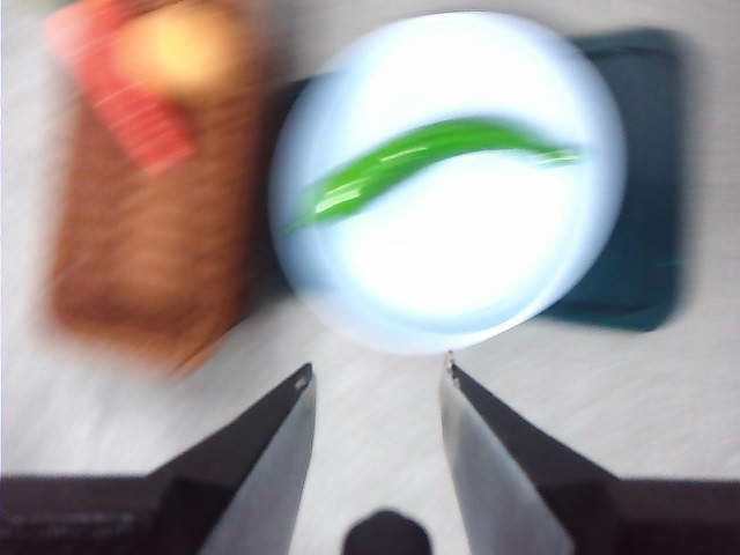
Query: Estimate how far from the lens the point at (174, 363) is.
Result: I'd estimate 35 centimeters.
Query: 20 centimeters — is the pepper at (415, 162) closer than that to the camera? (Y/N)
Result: N
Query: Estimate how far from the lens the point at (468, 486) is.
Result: That's 11 centimeters.
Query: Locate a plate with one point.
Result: (464, 279)
